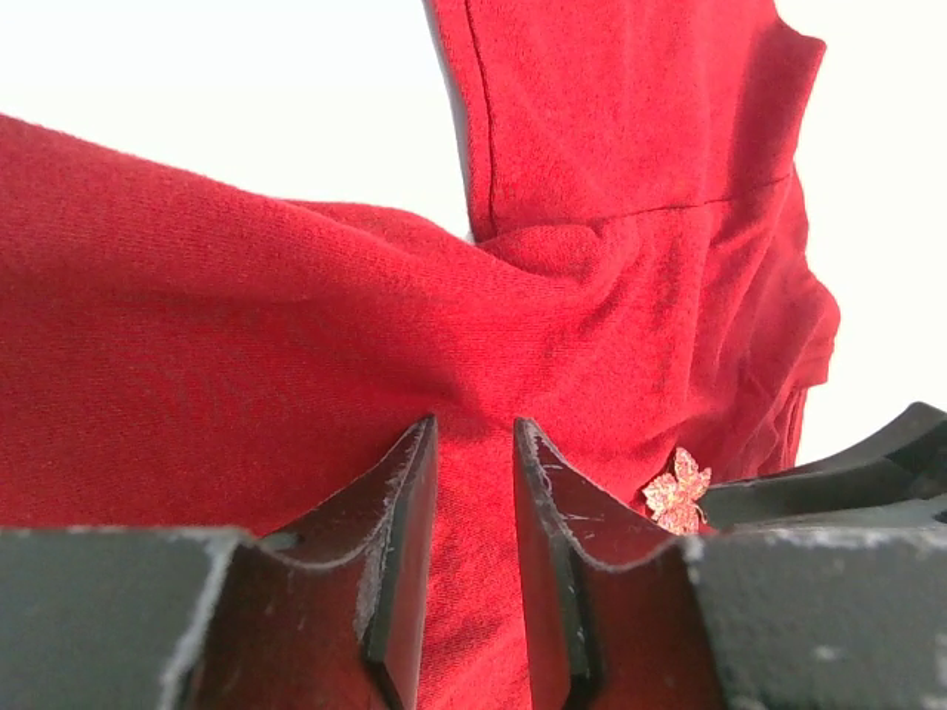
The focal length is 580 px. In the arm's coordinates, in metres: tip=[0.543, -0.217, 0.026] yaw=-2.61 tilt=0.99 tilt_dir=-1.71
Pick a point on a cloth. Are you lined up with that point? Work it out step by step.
Cloth: at (218, 351)
Where the gripper would land if lowered vertically: (447, 421)
Gap right in the image ≈ -0.059 m
Gap up in the image ≈ 0.026 m
Image right, in the arm's axes = (cos(yaw), sin(yaw)) = (cos(-2.61), sin(-2.61)) = (-0.862, -0.507)
Image up, in the arm's axes = (-sin(yaw), cos(yaw)) = (0.507, -0.862)
Move = gap right × image right + gap up × image up = -0.059 × (-0.862, -0.507) + 0.026 × (0.507, -0.862) = (0.064, 0.008) m
Goal = tip + move = (0.543, -0.217) + (0.064, 0.008) = (0.607, -0.209) m
Length of the move = √(0.064² + 0.008²) = 0.064 m
Lined up (within 0.02 m)? 0.064 ≥ 0.02, so no
